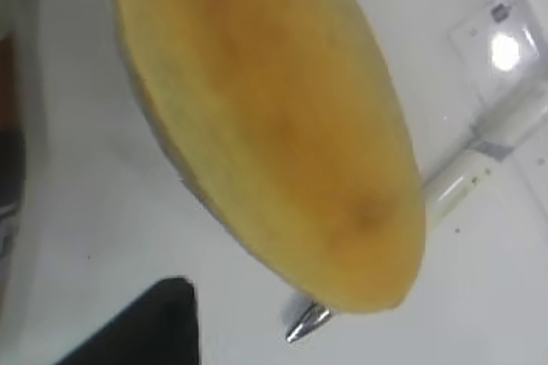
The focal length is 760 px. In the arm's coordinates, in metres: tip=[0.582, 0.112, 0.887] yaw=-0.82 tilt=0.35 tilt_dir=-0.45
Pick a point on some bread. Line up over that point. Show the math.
Bread: at (264, 84)
Spot straight below the gripper: (316, 204)
Error right in the picture: about -0.011 m
Error up in the picture: about 0.028 m
Picture right, in the arm's axes = (cos(yaw), sin(yaw)) = (cos(-0.82), sin(-0.82)) = (0.682, -0.731)
Picture up, in the arm's axes = (-sin(yaw), cos(yaw)) = (0.731, 0.682)
Move = error right * picture right + error up * picture up = -0.011 * (0.682, -0.731) + 0.028 * (0.731, 0.682) = (0.013, 0.027) m
New position = tip + move = (0.582, 0.112) + (0.013, 0.027) = (0.595, 0.139) m
Distance to move = sqrt(0.013^2 + 0.027^2) = 0.030 m
Lined up before the move (within 0.02 m)? 0.030 >= 0.02, so no
